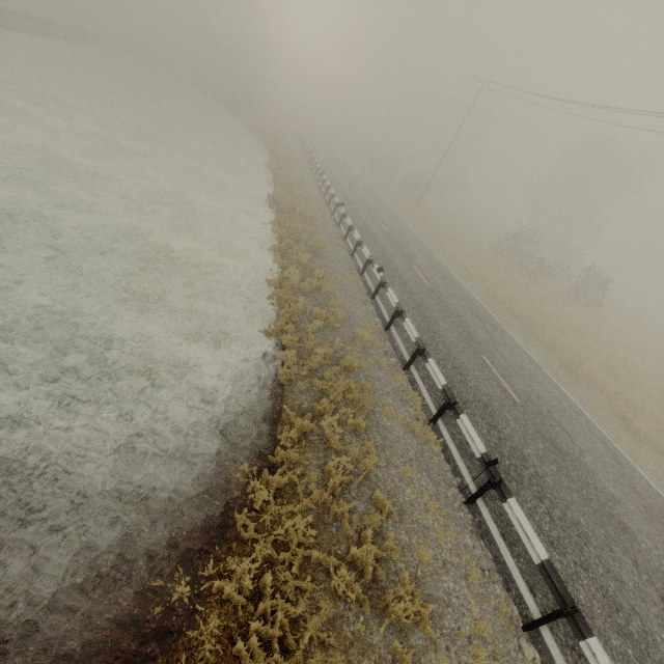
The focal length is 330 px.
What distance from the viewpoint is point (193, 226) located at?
13.9 meters

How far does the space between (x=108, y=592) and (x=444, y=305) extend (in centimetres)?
1415

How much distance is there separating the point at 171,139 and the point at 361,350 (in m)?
23.1

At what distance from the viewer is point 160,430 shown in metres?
6.19

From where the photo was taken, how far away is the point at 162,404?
666 centimetres

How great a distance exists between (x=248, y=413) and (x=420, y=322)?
797 centimetres

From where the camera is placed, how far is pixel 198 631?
4.14 meters

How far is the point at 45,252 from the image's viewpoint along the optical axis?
911 cm

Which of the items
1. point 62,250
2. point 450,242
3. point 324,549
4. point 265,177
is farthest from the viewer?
point 450,242

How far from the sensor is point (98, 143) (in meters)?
17.4

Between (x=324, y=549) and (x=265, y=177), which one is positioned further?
(x=265, y=177)

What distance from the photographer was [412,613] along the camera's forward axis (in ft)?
15.0

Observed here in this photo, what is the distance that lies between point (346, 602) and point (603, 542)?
6.20 m

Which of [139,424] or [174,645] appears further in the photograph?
[139,424]

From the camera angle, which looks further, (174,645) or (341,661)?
(341,661)

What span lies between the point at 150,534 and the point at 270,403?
326 cm

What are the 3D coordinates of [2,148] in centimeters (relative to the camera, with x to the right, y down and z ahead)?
(-1297, -721, 1307)

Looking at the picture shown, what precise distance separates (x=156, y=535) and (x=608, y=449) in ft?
41.6

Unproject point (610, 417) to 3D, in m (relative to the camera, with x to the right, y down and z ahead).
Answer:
(10.86, 3.34, 12.95)

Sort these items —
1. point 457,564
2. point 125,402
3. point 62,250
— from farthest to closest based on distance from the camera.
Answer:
1. point 62,250
2. point 125,402
3. point 457,564
